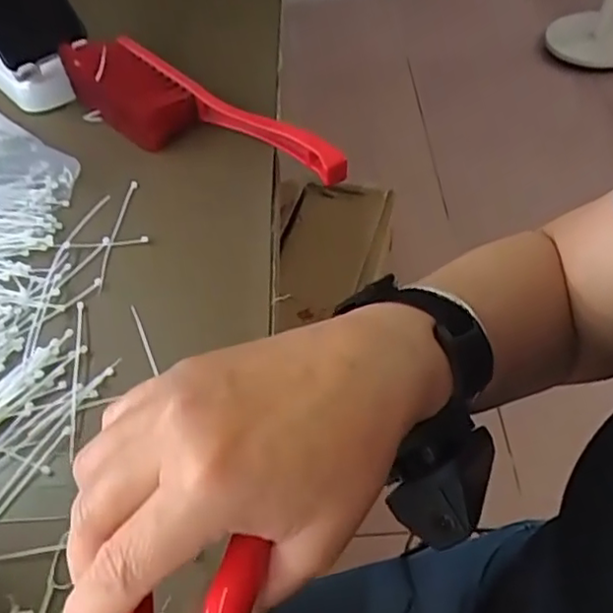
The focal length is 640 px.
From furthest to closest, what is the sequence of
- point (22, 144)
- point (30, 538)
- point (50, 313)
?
point (22, 144) → point (50, 313) → point (30, 538)

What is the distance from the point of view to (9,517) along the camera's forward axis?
1.129 ft

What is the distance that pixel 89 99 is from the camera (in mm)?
575

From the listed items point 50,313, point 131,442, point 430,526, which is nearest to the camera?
point 131,442

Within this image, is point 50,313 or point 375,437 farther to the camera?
point 50,313

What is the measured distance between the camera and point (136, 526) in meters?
0.188

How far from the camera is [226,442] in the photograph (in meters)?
0.188

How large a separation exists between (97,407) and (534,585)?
0.259 m

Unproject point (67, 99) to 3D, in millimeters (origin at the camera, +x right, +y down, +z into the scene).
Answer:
(-228, -198, 614)

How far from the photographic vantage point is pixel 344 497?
0.203m

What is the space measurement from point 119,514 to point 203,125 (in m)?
0.426

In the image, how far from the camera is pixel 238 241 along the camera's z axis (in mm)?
611

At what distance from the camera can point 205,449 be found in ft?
0.613

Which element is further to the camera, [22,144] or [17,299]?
[22,144]

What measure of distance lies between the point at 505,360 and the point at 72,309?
283 millimetres

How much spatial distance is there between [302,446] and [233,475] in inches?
0.91

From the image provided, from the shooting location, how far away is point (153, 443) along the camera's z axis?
19.8cm

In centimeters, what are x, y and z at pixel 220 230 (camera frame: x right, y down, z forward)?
(-7.9, -7.0, 59.3)

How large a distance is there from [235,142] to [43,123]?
0.178 metres

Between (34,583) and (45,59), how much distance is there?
450 mm

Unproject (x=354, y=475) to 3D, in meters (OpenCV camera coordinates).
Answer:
(0.015, 0.053, 0.203)

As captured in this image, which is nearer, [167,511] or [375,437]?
[167,511]

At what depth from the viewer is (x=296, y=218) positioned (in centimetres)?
109.0
